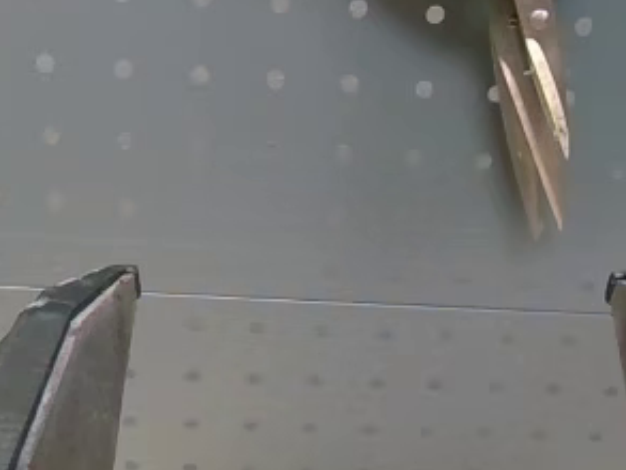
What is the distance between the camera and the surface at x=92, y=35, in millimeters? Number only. 253
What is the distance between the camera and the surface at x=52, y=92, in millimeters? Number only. 261
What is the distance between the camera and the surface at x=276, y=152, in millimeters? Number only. 273
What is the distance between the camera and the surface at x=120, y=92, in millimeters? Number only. 262
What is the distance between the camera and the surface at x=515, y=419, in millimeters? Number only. 329
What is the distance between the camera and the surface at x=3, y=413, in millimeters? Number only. 87
